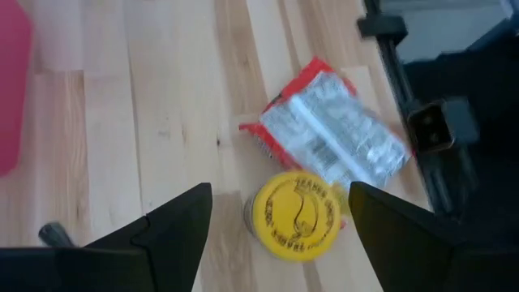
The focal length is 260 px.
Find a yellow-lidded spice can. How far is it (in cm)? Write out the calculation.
Pixel: (298, 215)
Opposite edges: (255, 196), (336, 234)
Size in pixels = sqrt((336 - 255)^2 + (234 - 196)^2) = 89 px
Actual size: about 4.9 cm
Distance from the camera = focal length * actual size / size in pixels = 260 * 4.9 / 89 = 14.3 cm
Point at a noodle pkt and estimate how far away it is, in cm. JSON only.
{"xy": [334, 139], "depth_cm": 23.2}
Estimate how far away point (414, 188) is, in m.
0.266
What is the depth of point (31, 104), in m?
0.247
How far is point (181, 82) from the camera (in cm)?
26.9
